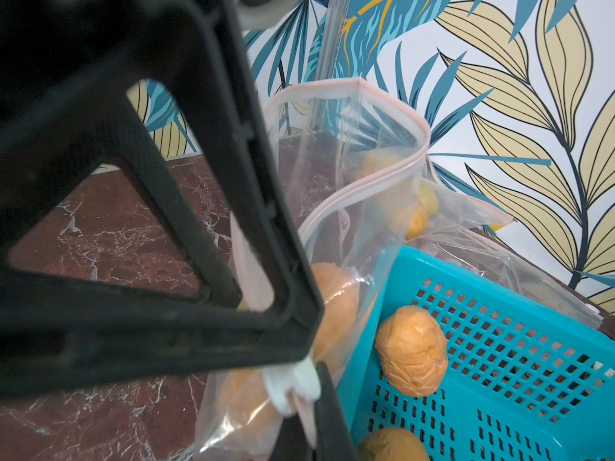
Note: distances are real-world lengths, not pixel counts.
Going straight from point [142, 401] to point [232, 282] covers 7.6 inches.
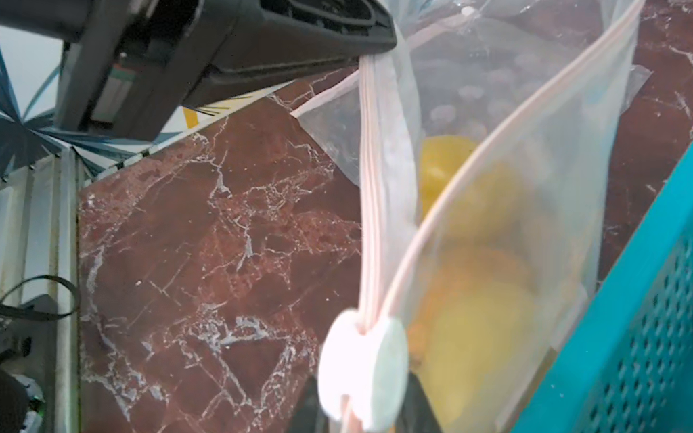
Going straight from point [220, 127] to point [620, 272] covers 16.5 inches.
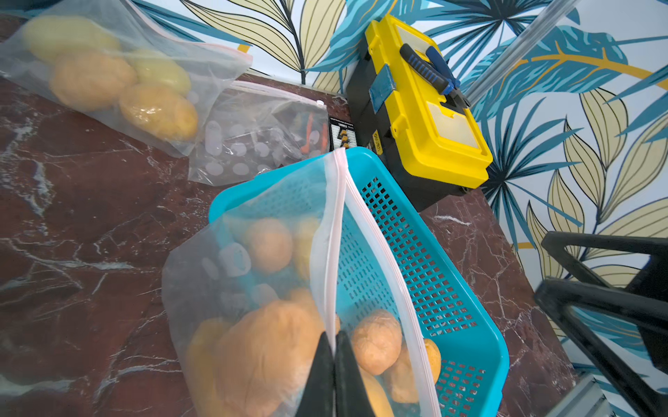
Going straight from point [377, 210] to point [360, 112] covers 9.5 inches.
